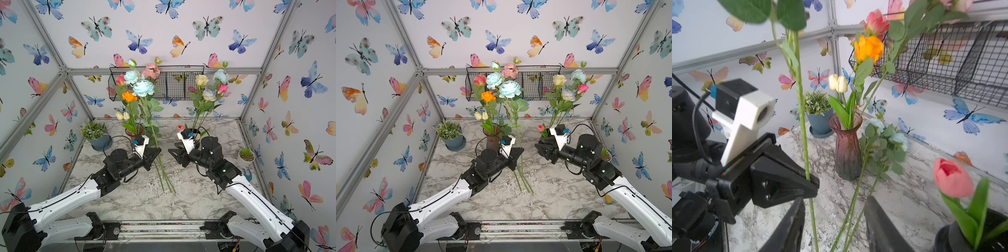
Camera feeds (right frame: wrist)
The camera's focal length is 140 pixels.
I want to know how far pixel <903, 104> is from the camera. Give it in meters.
about 0.636 metres
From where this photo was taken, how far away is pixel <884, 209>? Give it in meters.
about 0.424 metres
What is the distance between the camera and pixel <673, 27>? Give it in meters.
about 0.410 metres
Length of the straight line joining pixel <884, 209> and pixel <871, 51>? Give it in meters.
about 0.408 metres
